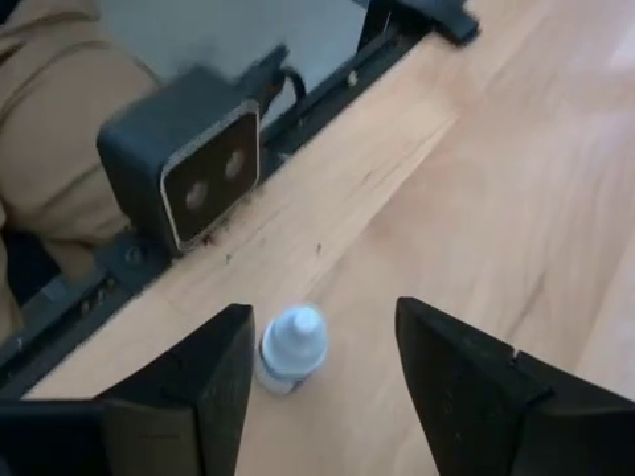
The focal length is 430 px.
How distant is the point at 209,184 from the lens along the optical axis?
13.6 centimetres

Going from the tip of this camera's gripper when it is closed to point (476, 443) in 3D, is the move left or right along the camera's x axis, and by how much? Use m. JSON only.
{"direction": "right", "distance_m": 0.024}

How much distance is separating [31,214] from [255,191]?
0.315 metres

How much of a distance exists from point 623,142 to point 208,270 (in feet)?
0.730

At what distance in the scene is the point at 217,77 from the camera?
13.0 cm

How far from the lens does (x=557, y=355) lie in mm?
166

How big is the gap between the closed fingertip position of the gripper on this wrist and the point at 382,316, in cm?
5.5

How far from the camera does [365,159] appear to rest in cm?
19.6

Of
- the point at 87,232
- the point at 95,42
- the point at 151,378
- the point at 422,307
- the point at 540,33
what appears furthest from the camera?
the point at 95,42

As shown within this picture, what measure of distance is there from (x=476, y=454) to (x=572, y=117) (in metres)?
0.220

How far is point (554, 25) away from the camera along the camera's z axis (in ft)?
0.916

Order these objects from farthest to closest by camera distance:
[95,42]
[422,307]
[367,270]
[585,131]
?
[95,42] → [585,131] → [367,270] → [422,307]

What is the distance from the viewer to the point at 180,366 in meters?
0.067

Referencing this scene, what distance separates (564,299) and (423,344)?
11.6 centimetres

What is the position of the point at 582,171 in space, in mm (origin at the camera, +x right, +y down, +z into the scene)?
(128, -32, 218)

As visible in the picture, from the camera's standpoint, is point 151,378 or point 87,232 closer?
point 151,378

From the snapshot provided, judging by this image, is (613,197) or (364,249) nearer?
(364,249)

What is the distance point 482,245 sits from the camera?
0.184 meters

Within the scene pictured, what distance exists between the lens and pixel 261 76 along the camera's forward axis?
0.489 ft

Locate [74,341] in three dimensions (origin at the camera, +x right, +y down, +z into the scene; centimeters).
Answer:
(-7.9, 3.4, 13.4)

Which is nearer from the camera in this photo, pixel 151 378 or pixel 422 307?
pixel 151 378

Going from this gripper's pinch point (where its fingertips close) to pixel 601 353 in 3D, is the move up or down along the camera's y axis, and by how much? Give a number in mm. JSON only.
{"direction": "down", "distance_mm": 25}

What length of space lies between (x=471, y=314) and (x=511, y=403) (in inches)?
4.25

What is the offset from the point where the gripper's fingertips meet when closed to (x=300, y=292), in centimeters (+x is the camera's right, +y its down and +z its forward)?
(-0.9, 0.1, 4.8)

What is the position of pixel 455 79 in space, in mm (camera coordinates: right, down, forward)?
(73, -84, 235)

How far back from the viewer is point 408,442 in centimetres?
14.0

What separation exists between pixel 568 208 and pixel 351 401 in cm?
13.7
